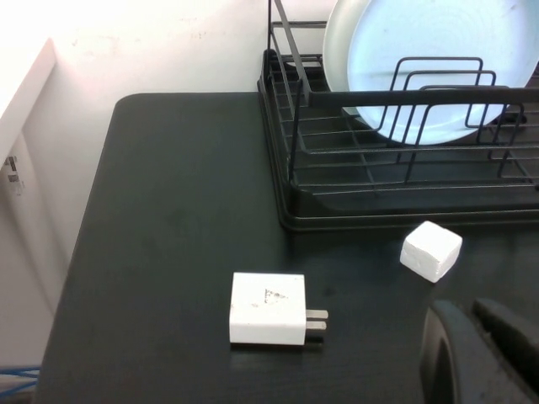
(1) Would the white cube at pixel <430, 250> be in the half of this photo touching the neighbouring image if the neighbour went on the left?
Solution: no
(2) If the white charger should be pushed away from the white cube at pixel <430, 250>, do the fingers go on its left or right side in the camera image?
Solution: right
